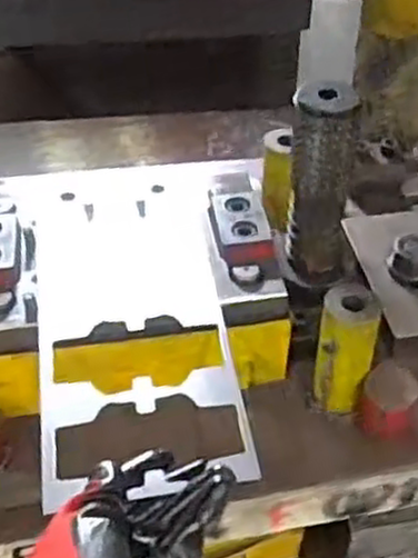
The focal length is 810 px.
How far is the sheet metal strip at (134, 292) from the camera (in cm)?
54.2
